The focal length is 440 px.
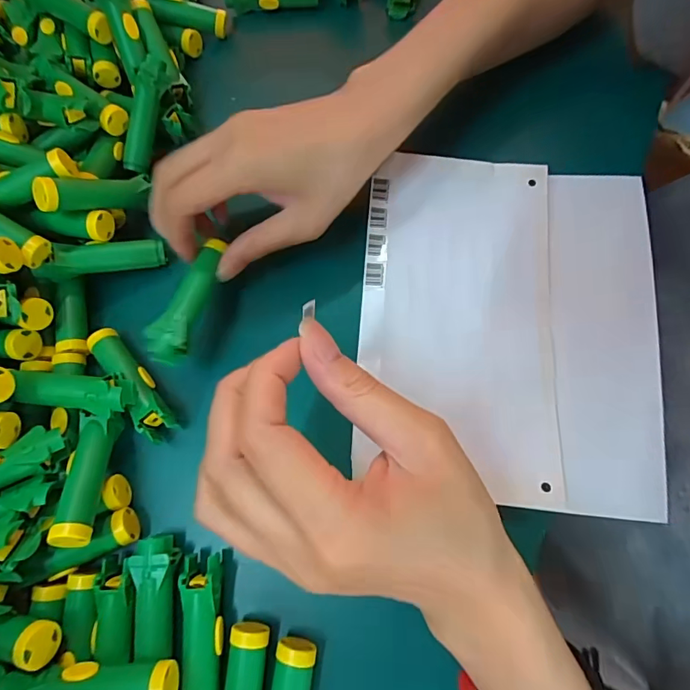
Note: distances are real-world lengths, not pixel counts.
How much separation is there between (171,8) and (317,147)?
22.9cm

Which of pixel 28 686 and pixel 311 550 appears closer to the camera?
pixel 311 550

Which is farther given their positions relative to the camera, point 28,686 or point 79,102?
point 79,102

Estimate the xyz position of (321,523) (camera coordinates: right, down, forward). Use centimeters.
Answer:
(-0.8, 5.7, 14.4)

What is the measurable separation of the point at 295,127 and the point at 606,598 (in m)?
0.372

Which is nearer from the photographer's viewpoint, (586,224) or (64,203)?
(64,203)

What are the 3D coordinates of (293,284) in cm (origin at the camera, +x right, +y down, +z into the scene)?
(-3.4, -4.0, 28.4)

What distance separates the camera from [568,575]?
0.333 metres

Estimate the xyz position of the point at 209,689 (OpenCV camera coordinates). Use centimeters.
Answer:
(-6.8, 16.9, 21.9)

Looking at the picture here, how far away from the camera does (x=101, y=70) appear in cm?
31.4

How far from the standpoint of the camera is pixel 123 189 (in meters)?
0.279

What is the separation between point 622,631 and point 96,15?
1.863 ft

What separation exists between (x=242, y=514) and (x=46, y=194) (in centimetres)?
21.8

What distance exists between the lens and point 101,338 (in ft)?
0.885

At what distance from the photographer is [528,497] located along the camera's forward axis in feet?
0.790

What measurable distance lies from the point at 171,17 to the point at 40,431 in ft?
1.074

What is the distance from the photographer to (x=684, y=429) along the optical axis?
0.951 ft

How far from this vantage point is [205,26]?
1.135 ft

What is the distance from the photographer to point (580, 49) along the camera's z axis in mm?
318

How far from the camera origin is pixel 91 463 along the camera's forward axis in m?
0.245

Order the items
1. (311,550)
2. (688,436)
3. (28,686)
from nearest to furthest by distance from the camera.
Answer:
(311,550) < (28,686) < (688,436)

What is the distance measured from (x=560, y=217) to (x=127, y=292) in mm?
293

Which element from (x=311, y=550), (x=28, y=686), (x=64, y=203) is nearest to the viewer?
(x=311, y=550)
